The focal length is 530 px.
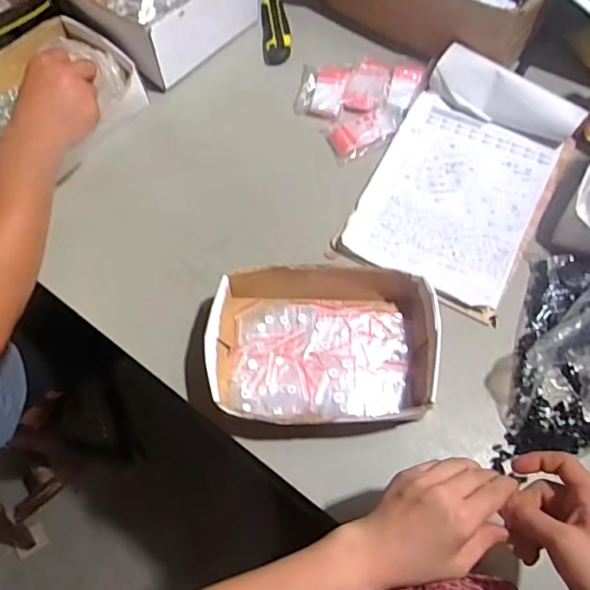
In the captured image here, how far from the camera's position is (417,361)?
0.603 metres

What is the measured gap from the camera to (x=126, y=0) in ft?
2.782

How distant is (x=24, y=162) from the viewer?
1.886 ft

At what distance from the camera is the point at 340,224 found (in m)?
0.697

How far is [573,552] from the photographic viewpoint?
1.297 feet

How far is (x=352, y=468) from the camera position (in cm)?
57.9

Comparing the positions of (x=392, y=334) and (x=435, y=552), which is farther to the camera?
(x=392, y=334)

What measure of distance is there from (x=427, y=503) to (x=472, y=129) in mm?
546

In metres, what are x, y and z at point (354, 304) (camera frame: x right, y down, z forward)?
(0.073, 0.013, 0.648)

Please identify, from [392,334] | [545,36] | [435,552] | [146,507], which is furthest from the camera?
[146,507]

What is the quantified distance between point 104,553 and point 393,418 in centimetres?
102.2

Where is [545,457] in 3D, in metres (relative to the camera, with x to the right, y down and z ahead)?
(0.222, 0.144, 0.460)

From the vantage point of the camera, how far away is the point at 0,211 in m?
0.552

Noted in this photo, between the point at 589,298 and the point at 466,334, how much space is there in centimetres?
13.6

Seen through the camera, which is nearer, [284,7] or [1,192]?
[1,192]

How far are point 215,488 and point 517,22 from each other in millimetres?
1157

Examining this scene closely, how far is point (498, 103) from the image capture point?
2.488ft

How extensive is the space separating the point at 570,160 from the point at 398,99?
25.7cm

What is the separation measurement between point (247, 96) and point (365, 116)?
6.96 inches

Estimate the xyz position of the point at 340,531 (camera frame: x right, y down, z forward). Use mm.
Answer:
(38, 197, 428)

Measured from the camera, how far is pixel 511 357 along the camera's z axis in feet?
2.052

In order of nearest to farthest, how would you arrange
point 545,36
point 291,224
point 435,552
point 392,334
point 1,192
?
point 435,552, point 1,192, point 392,334, point 291,224, point 545,36
